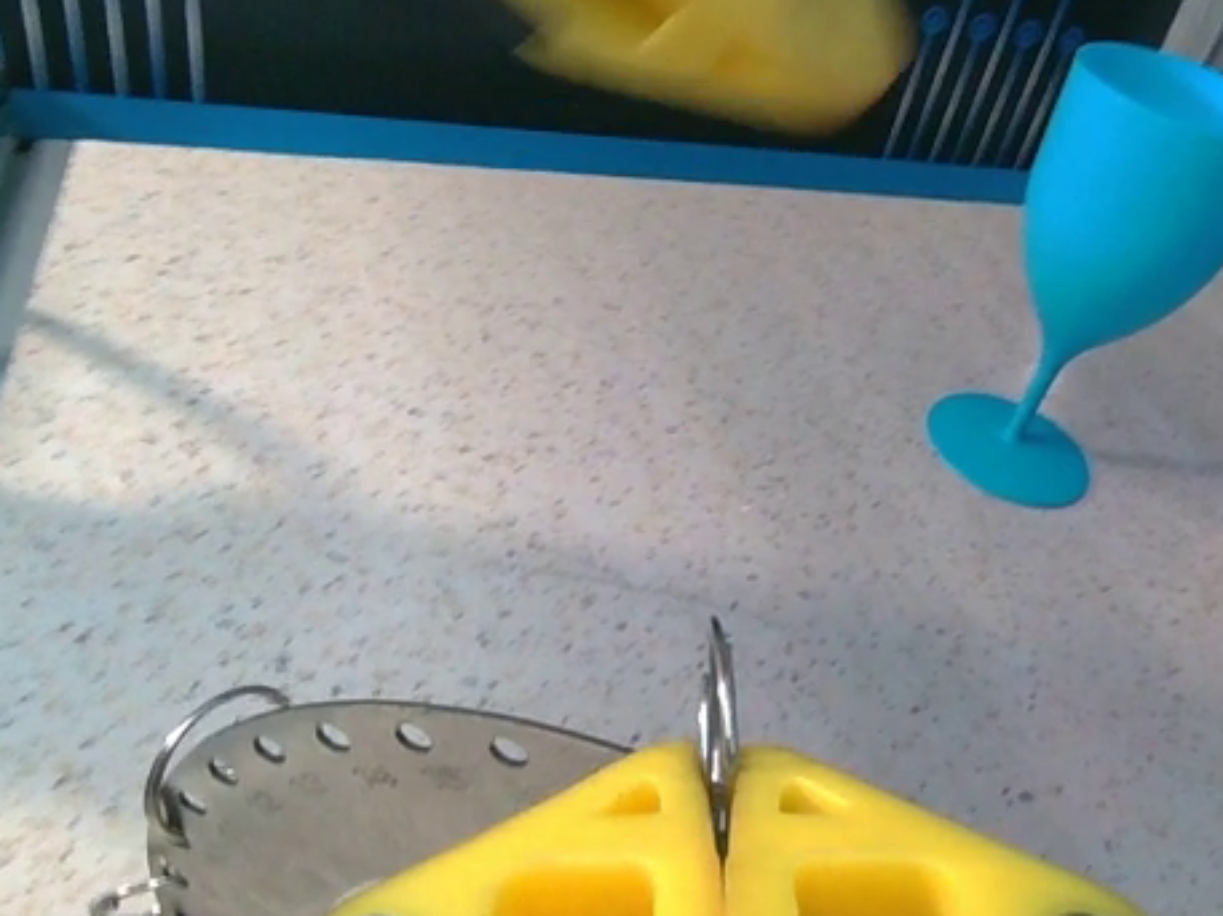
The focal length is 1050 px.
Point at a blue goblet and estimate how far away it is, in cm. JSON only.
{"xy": [1162, 162], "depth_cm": 33.7}
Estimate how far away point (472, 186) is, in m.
0.541
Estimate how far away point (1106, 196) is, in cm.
35.4
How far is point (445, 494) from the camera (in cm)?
36.2
